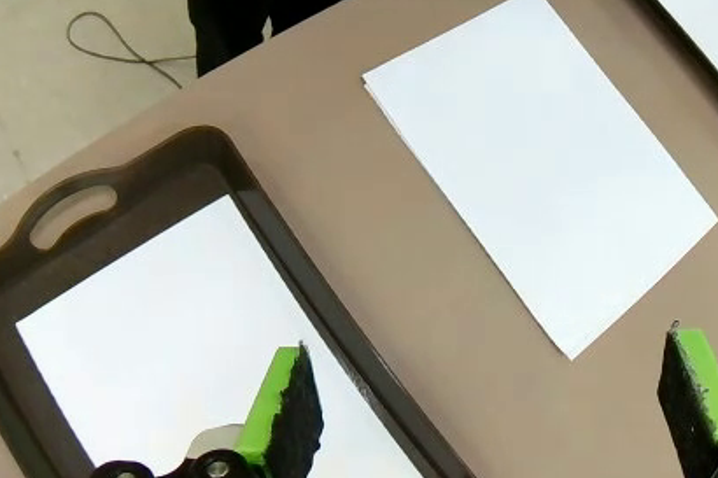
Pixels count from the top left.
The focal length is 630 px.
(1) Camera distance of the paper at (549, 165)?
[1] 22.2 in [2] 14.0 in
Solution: 1
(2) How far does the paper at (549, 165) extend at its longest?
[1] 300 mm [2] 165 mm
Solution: 1
